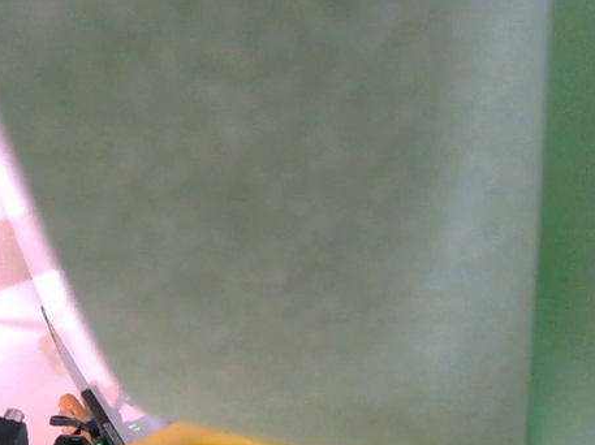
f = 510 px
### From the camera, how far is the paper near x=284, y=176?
The camera sees the paper near x=284, y=176 at a depth of 5.3 centimetres.

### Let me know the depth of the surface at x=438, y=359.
Along the camera's viewing axis, the surface at x=438, y=359 is 6.1 centimetres out.

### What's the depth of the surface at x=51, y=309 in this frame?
The z-distance from the camera to the surface at x=51, y=309 is 64.0 centimetres.

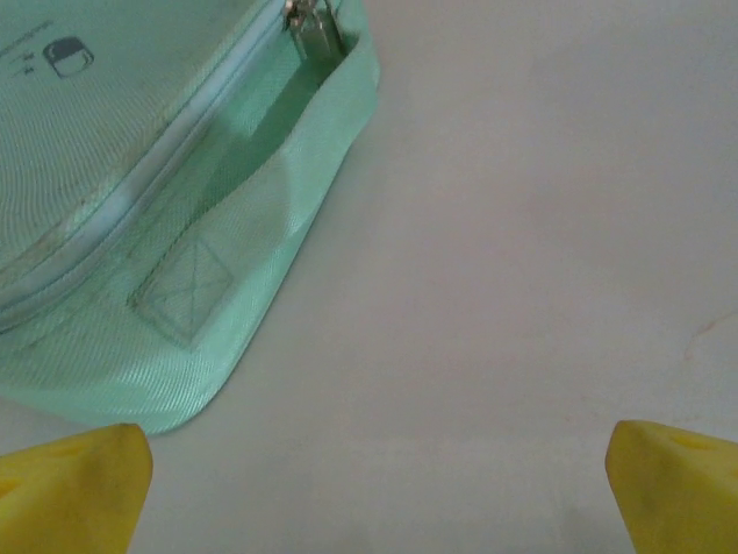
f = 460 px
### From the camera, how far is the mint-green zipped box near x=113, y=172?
The camera sees the mint-green zipped box near x=113, y=172 at a depth of 12.7 centimetres.

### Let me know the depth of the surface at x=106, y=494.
Along the camera's viewing axis, the surface at x=106, y=494 is 8.1 centimetres out.

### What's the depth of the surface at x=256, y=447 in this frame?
The z-distance from the camera to the surface at x=256, y=447 is 17.0 centimetres.

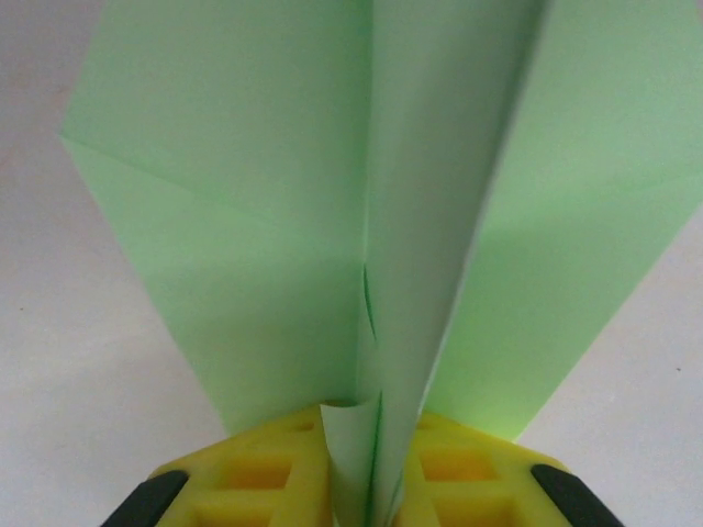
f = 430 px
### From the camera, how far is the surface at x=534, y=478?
The camera sees the surface at x=534, y=478 at a depth of 6.1 centimetres.

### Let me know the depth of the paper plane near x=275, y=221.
Along the camera's viewing axis, the paper plane near x=275, y=221 is 8.7 centimetres out.

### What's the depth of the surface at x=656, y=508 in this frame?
The z-distance from the camera to the surface at x=656, y=508 is 11.1 centimetres.

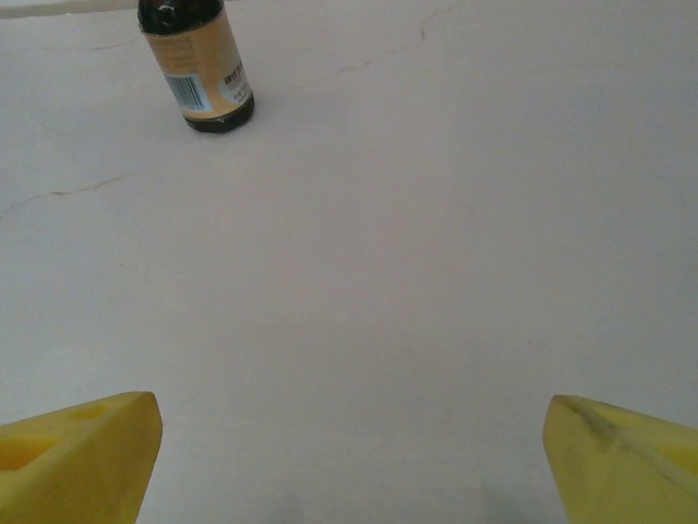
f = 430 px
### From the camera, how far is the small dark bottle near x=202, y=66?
The camera sees the small dark bottle near x=202, y=66 at a depth of 22.5 centimetres.

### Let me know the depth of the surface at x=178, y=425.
Along the camera's viewing axis, the surface at x=178, y=425 is 15.7 centimetres out.

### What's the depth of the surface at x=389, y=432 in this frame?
The z-distance from the camera to the surface at x=389, y=432 is 14.6 centimetres.

